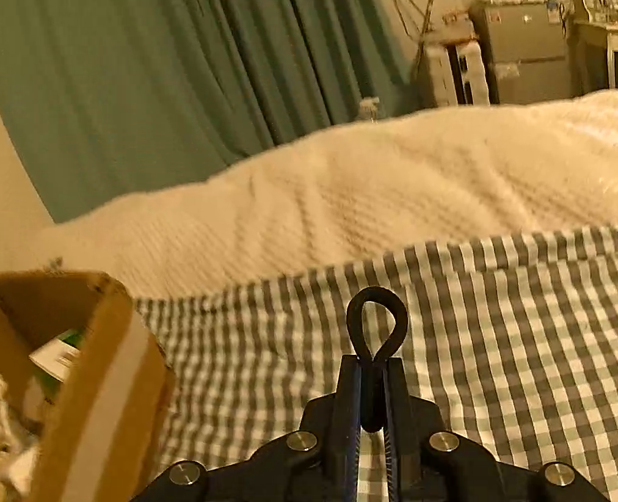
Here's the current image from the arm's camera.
Query: I'd like the distance from the camera to the cardboard box. Answer in a sentence.
Result: By my estimate, the cardboard box is 21.4 centimeters from the camera.
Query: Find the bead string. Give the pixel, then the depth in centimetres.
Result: There isn't a bead string in this view.
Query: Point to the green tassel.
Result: The camera can't see the green tassel from here.
